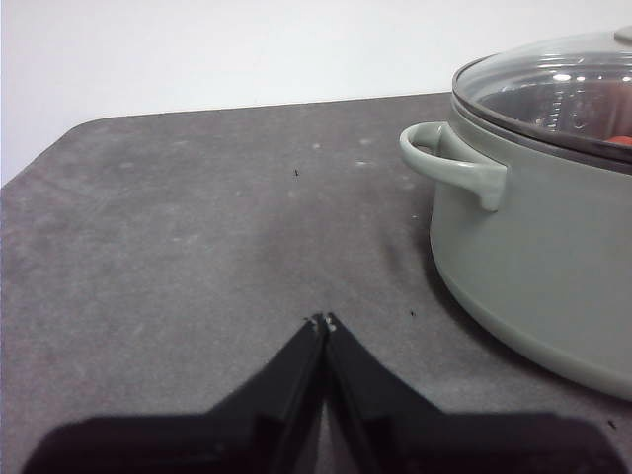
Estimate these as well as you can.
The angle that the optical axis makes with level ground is 32 deg.
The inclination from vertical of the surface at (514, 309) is 1 deg.
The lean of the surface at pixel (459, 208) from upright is 1 deg.
